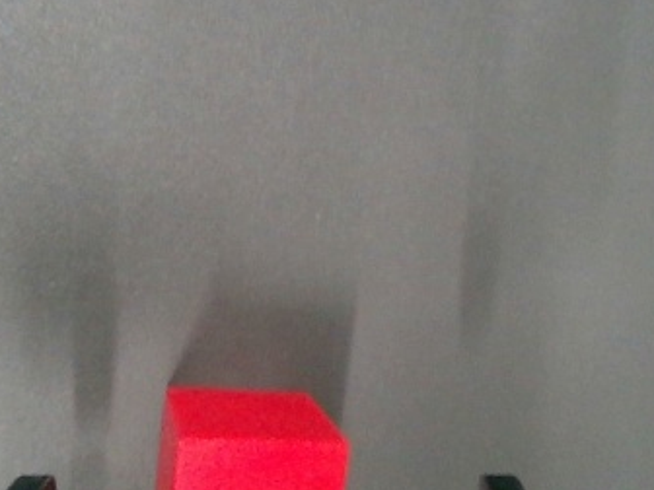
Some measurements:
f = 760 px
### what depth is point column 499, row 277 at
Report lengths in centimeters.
19.5 centimeters

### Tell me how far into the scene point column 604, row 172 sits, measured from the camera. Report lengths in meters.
0.201 meters

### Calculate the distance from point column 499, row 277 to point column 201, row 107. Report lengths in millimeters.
86 millimeters

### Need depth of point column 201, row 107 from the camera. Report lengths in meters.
0.170 meters

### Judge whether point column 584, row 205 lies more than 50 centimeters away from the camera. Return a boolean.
false

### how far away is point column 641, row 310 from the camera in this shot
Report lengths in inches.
8.2 inches

